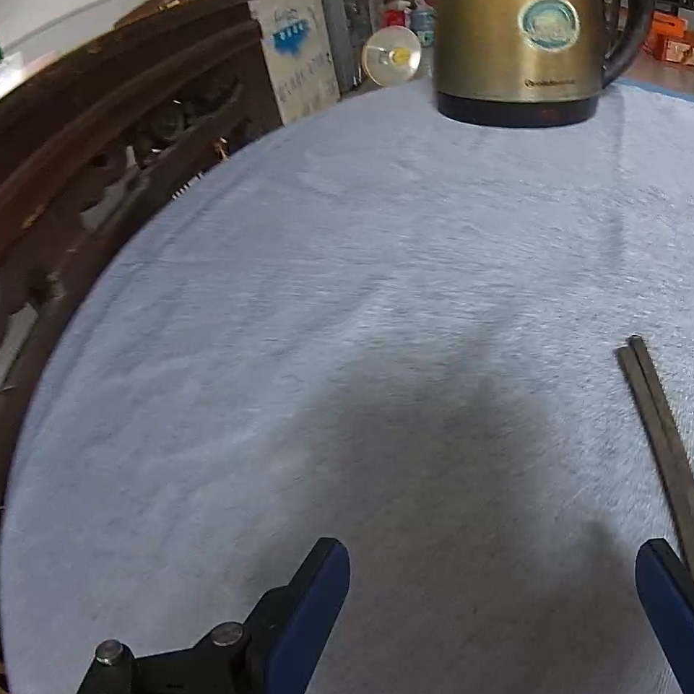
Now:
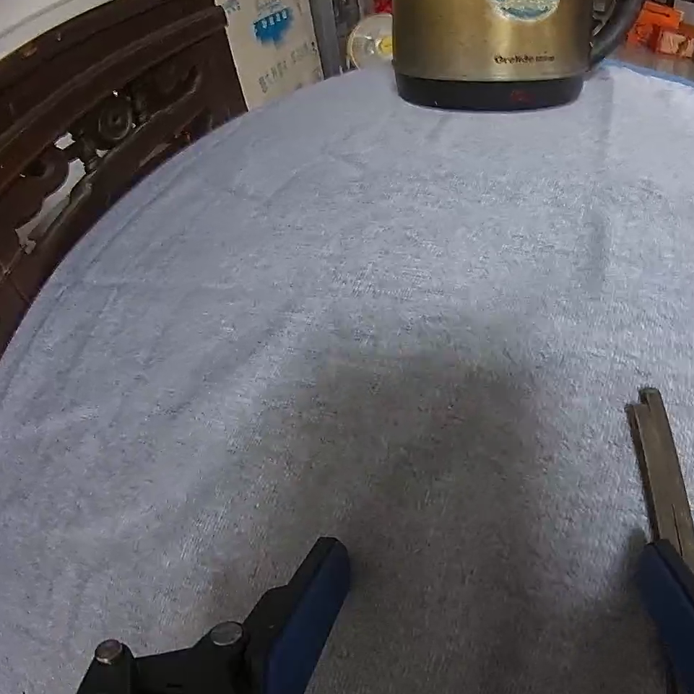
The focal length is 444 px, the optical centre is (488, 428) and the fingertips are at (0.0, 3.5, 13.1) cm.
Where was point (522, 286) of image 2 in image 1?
[560, 265]
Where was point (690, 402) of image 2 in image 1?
[689, 346]
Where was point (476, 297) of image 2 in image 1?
[526, 272]
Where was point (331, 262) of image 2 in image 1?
[408, 244]
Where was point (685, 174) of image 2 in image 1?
[686, 181]
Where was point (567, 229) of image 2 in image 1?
[592, 224]
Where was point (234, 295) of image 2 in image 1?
[325, 268]
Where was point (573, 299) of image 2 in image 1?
[599, 274]
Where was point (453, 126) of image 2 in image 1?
[491, 139]
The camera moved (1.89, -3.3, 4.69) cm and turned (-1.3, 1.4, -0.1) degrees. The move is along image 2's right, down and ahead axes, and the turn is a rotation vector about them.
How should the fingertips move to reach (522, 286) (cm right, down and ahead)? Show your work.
Match in image 1: (560, 265)
Lens distortion: too large to triangulate
Estimated depth: about 16.7 cm
Right of the camera: about 1.3 cm
Down from the camera: about -5.6 cm
Offset = (right, down, depth) - fingertips = (1.3, -5.6, 16.7) - (0.0, 3.5, 13.1) = (1.3, -9.1, 3.6) cm
Would the fingertips close on that exact spot? no
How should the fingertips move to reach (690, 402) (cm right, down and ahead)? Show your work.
Match in image 1: (689, 346)
Lens distortion: too large to triangulate
Estimated depth: about 14.3 cm
Right of the camera: about 7.0 cm
Down from the camera: about -0.9 cm
Offset = (right, down, depth) - fingertips = (7.0, -0.9, 14.3) - (0.0, 3.5, 13.1) = (7.0, -4.4, 1.2) cm
Would the fingertips close on that exact spot? no
